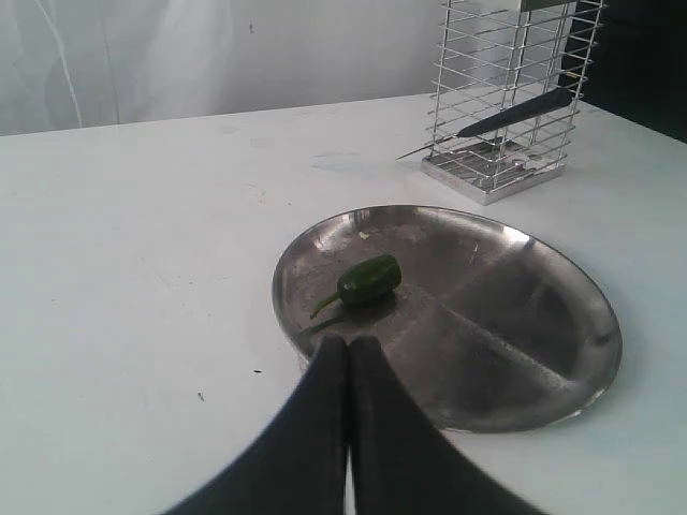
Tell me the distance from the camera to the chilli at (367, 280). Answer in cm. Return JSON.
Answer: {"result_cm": 39.2}
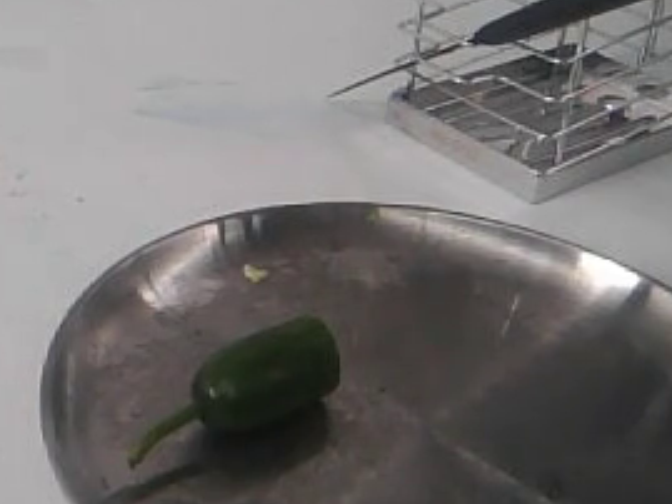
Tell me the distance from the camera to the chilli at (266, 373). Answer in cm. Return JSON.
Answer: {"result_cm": 39.3}
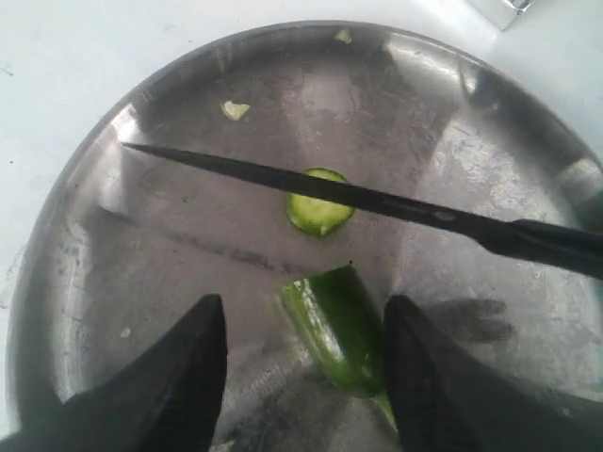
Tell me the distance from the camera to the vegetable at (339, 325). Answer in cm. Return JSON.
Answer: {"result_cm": 15.2}
